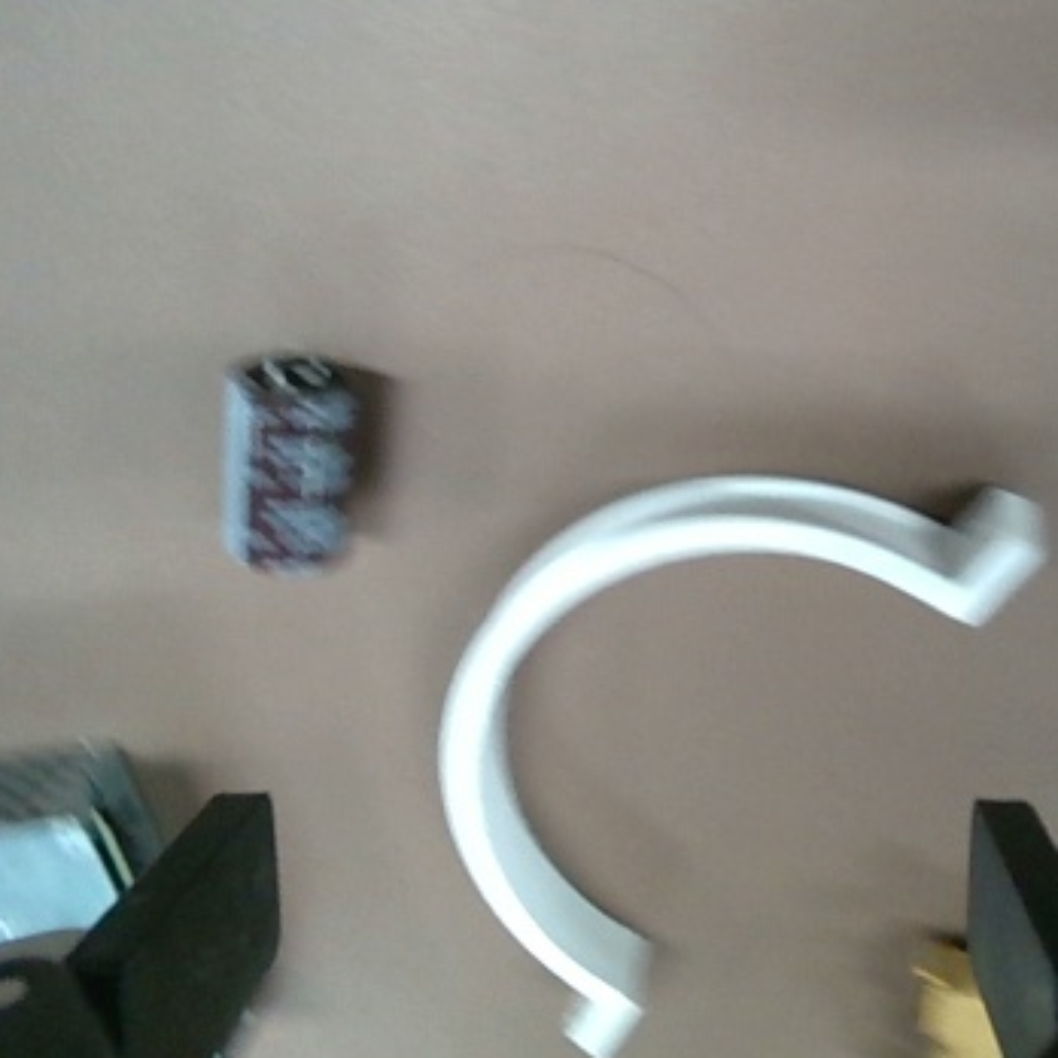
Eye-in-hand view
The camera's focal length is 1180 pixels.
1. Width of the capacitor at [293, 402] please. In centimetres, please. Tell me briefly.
To fit around the capacitor at [293, 402], the fingers should spread 3.1cm.
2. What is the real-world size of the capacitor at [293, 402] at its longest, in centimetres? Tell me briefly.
The longest visible dimension of the capacitor at [293, 402] is 5.3cm.
